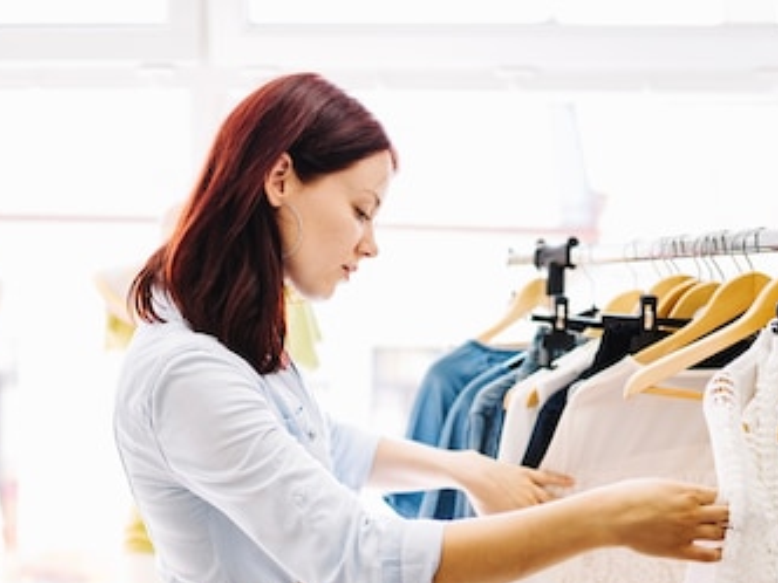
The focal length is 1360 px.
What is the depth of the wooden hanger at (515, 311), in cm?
226.4
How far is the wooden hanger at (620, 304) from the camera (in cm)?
202.7
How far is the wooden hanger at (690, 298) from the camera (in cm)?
185.5
